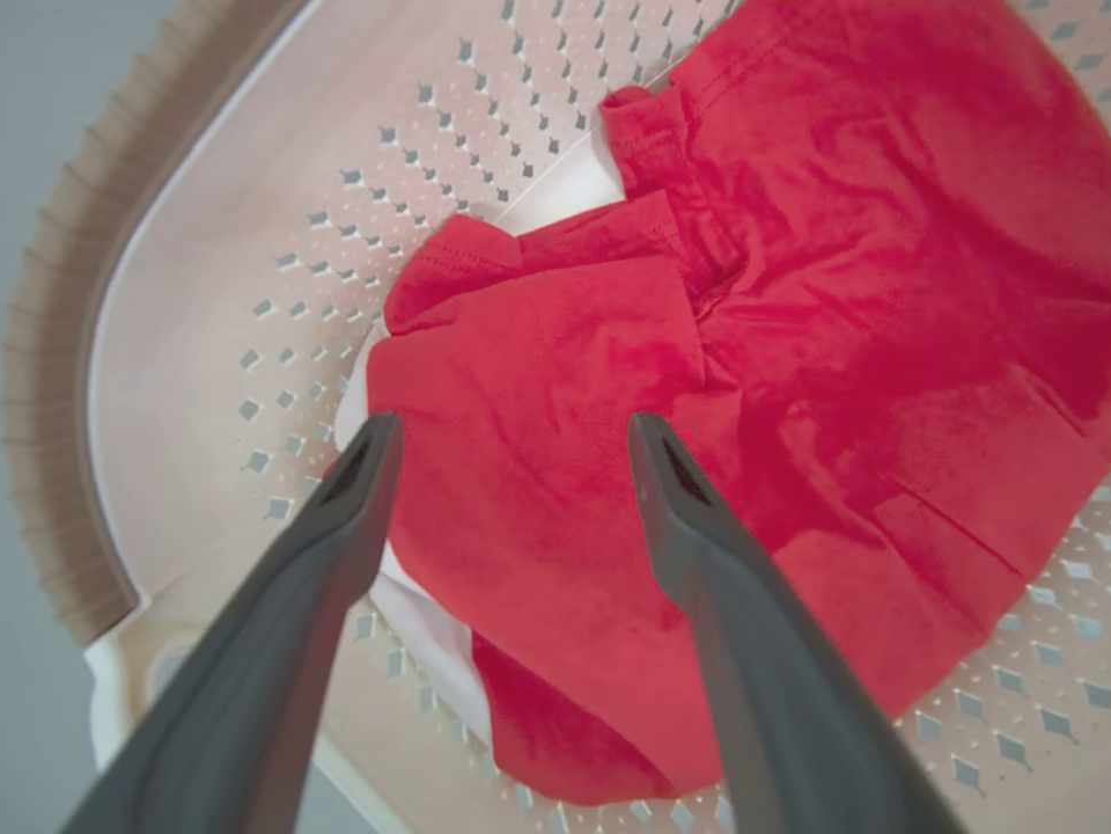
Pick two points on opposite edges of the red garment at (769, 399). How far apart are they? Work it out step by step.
Real span ≈ 17.5 cm
Endpoints: (625, 185), (951, 667)
Span in pixels = √((951 - 625)² + (667 - 185)²) = 582 px
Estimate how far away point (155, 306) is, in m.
0.103
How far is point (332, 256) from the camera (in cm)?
15.0
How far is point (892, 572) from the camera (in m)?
0.148
